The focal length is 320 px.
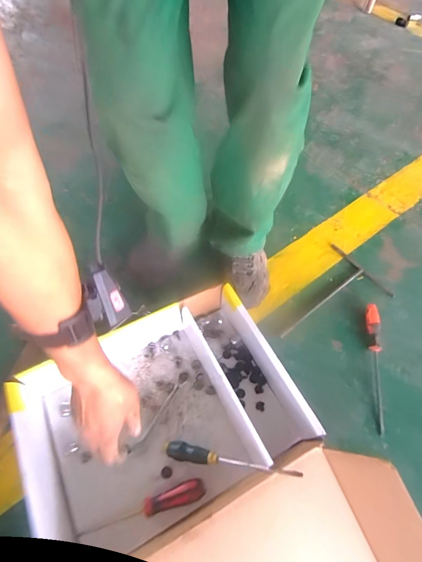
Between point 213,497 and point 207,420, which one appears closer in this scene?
point 213,497

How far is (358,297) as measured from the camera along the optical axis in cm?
76.3

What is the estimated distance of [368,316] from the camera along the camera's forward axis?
0.719 meters

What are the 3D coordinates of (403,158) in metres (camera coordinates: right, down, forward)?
(0.631, -0.401, 1.036)

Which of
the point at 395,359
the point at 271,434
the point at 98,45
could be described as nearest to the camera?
the point at 98,45

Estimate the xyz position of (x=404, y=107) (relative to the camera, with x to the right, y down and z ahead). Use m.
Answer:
(0.702, -0.627, 1.147)

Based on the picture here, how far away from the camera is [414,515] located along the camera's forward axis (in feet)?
1.648

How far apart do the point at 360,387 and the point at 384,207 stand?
1.747ft

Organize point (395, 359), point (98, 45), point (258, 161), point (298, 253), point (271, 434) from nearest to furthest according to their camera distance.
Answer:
point (98, 45) → point (258, 161) → point (271, 434) → point (395, 359) → point (298, 253)

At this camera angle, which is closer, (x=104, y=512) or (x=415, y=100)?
(x=104, y=512)

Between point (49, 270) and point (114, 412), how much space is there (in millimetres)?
202

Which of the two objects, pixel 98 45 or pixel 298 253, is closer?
pixel 98 45

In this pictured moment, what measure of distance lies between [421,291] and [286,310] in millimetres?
346

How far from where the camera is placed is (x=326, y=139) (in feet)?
3.494

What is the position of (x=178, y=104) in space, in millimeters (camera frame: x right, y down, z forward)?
(-48, -256, 460)

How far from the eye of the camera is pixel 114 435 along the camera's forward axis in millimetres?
400

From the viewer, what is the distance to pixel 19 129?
22.5 centimetres

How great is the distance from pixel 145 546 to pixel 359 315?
615 millimetres

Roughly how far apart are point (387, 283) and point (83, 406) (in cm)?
72.4

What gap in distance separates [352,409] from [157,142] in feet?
2.042

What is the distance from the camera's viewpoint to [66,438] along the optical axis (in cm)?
58.3

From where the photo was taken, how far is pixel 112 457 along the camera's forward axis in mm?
413

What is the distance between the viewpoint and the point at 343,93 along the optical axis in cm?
114.5
